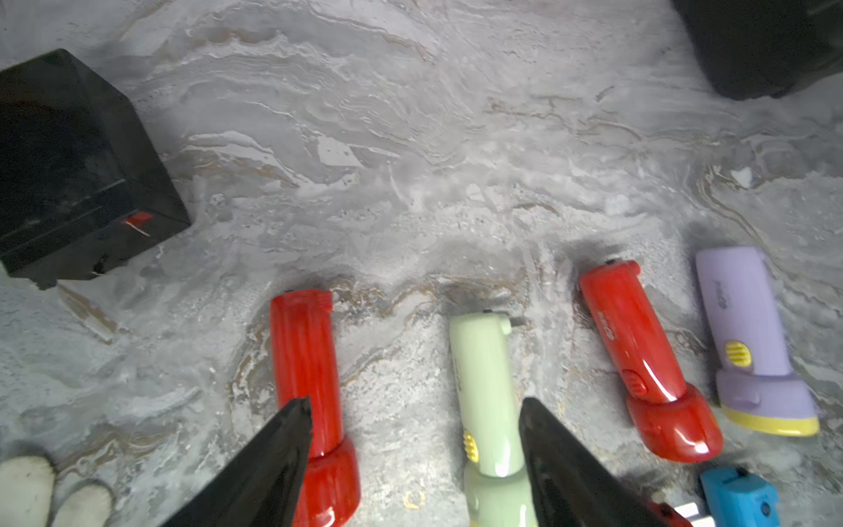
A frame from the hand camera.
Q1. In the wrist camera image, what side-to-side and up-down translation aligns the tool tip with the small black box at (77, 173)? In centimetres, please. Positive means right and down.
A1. -17.8, -5.1

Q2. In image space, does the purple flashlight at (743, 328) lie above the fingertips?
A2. yes

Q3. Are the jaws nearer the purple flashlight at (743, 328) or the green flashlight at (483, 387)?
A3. green flashlight

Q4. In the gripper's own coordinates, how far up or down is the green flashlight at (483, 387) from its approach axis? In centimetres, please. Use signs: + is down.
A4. 6.8

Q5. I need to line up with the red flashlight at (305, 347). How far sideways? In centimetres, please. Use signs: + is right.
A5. -6.5

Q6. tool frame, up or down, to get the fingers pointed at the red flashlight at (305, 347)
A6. down

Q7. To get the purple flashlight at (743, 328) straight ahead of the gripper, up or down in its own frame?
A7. down

